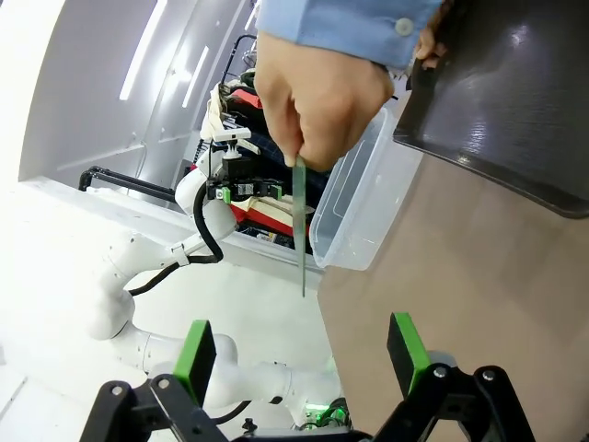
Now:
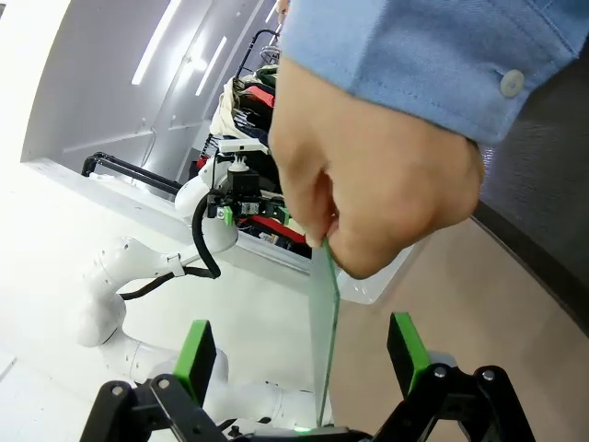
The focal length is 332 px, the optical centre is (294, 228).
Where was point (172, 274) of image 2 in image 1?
[177, 264]
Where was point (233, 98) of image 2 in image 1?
[220, 103]
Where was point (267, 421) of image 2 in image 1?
[278, 401]
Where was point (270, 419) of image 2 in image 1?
[281, 398]
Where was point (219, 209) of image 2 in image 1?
[218, 190]
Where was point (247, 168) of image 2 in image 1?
[239, 155]
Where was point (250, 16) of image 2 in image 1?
[230, 24]
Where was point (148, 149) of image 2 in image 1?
[140, 163]
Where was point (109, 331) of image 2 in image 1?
[121, 325]
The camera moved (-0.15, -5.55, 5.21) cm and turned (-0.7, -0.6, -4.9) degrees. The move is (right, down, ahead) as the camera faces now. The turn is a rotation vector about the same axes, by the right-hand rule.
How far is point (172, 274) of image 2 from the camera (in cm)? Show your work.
Match in image 1: (177, 264)
Lens distortion: too large to triangulate
Depth by eye ≈ 77.4 cm
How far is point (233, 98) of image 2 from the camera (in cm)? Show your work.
Match in image 1: (220, 103)
Lens distortion: too large to triangulate
Depth by eye ≈ 170.1 cm
